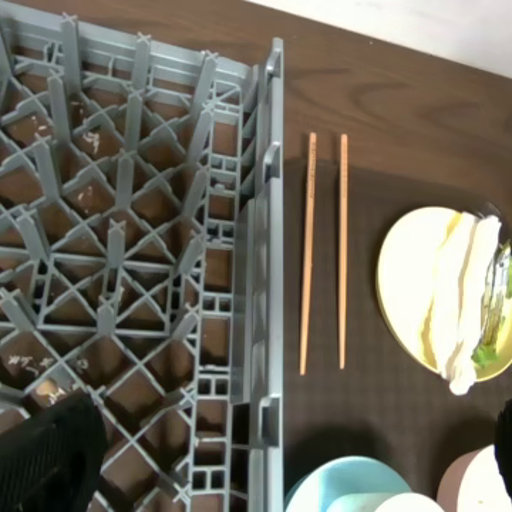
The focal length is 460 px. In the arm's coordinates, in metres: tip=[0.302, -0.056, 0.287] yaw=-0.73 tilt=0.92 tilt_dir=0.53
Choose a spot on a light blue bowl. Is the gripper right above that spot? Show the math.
Light blue bowl: pixel (350, 475)
Spot straight below the gripper: (150, 439)
Offset right in the picture ~ 0.145 m
Offset up in the picture ~ -0.023 m
Picture right, in the arm's axes = (cos(yaw), sin(yaw)) = (cos(-0.73), sin(-0.73)) = (0.745, -0.667)
Picture up, in the arm's axes = (-sin(yaw), cos(yaw)) = (0.667, 0.745)
Move = offset right * picture right + offset up * picture up = 0.145 * (0.745, -0.667) + (-0.023) * (0.667, 0.745) = (0.093, -0.114) m
Goal = tip + move = (0.302, -0.056) + (0.093, -0.114) = (0.395, -0.170) m
Distance to move = sqrt(0.093**2 + (-0.114)**2) = 0.147 m
Lined up (within 0.02 m)? 0.147 >= 0.02, so no
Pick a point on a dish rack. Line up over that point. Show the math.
Dish rack: pixel (3, 135)
Spot straight below the gripper: (150, 439)
Offset right in the picture ~ -0.143 m
Offset up in the picture ~ 0.221 m
Picture right, in the arm's axes = (cos(yaw), sin(yaw)) = (cos(-0.73), sin(-0.73)) = (0.745, -0.667)
Picture up, in the arm's axes = (-sin(yaw), cos(yaw)) = (0.667, 0.745)
Move = offset right * picture right + offset up * picture up = -0.143 * (0.745, -0.667) + 0.221 * (0.667, 0.745) = (0.041, 0.260) m
Goal = tip + move = (0.302, -0.056) + (0.041, 0.260) = (0.343, 0.204) m
Distance to move = sqrt(0.041**2 + 0.260**2) = 0.263 m
Already lined up (within 0.02 m)? 0.263 >= 0.02, so no
